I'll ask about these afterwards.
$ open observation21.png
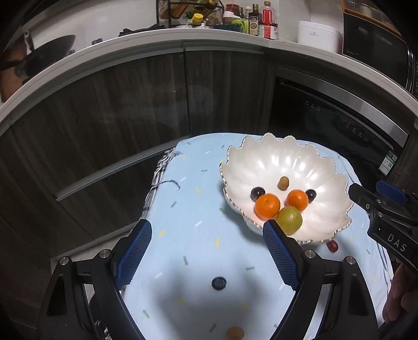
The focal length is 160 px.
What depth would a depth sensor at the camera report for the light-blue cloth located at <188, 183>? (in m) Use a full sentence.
The picture puts the light-blue cloth located at <188, 183> at a depth of 0.348 m.

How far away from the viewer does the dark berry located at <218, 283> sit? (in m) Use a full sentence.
The dark berry located at <218, 283> appears at a camera distance of 0.193 m.

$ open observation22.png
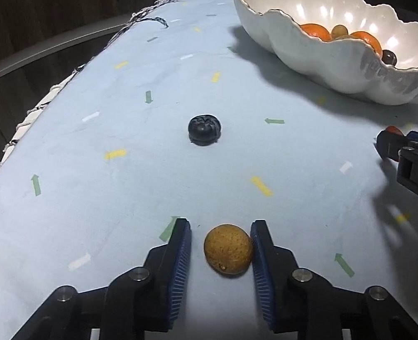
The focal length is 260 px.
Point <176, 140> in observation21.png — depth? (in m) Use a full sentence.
The estimated depth of point <176, 140> in observation21.png from the camera is 0.570 m.

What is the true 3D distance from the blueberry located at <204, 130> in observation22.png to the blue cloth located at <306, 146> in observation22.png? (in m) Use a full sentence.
The blueberry located at <204, 130> in observation22.png and the blue cloth located at <306, 146> in observation22.png sit about 0.072 m from each other.

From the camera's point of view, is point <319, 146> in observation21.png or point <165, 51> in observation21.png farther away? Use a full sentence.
From the camera's viewpoint, the farther of point <165, 51> in observation21.png and point <319, 146> in observation21.png is point <319, 146> in observation21.png.

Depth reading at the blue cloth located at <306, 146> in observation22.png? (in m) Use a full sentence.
The blue cloth located at <306, 146> in observation22.png is at a depth of 0.168 m.

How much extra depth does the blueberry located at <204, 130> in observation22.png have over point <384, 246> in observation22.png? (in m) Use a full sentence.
Relative to point <384, 246> in observation22.png, the blueberry located at <204, 130> in observation22.png is further back by 0.044 m.

